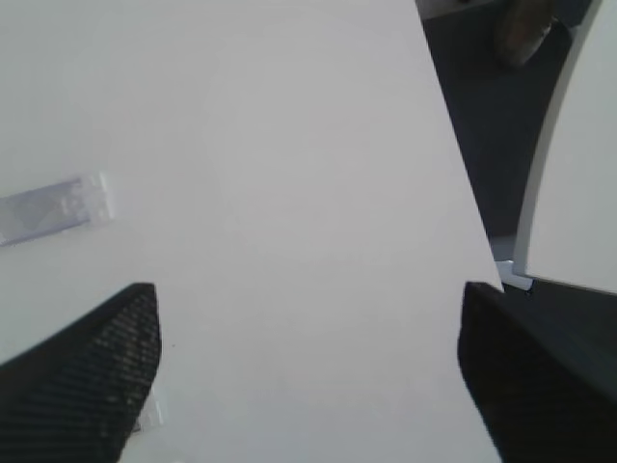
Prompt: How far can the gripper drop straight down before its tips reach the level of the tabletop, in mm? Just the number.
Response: 234

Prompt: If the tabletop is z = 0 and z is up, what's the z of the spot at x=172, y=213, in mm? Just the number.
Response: 0

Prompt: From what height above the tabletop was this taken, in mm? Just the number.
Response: 357

